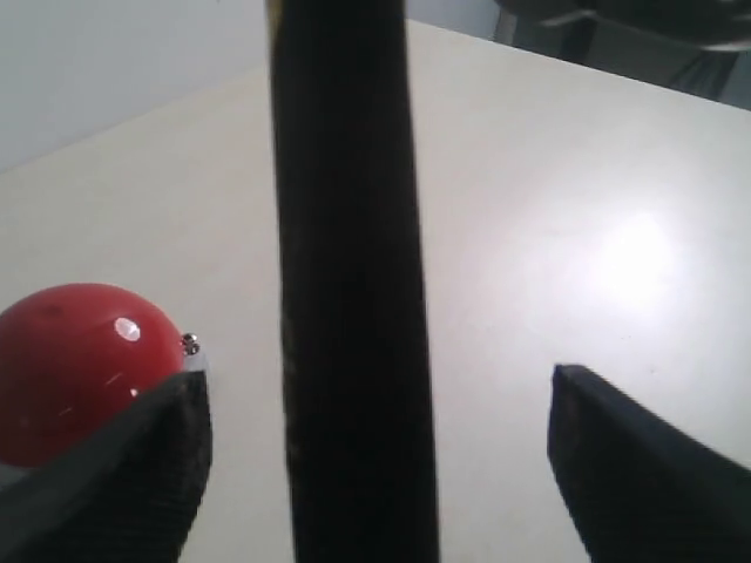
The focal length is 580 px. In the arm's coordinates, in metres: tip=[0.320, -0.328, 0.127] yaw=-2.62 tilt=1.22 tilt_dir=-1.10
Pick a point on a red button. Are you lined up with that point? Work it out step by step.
Red button: at (75, 365)
Spot straight below the gripper: below the image
Gap right in the image ~ -0.105 m
Gap up in the image ~ 0.073 m
Image right, in the arm's axes = (cos(yaw), sin(yaw)) = (cos(-2.62), sin(-2.62)) = (-0.867, -0.498)
Image up, in the arm's axes = (-sin(yaw), cos(yaw)) = (0.498, -0.867)
Move = gap right * image right + gap up * image up = -0.105 * (-0.867, -0.498) + 0.073 * (0.498, -0.867) = (0.127, -0.011) m
Target = tip + move = (0.320, -0.328) + (0.127, -0.011) = (0.447, -0.339) m
Length of the move = sqrt(0.127**2 + (-0.011)**2) = 0.127 m
Lined up (within 0.02 m)? 0.127 >= 0.02, so no
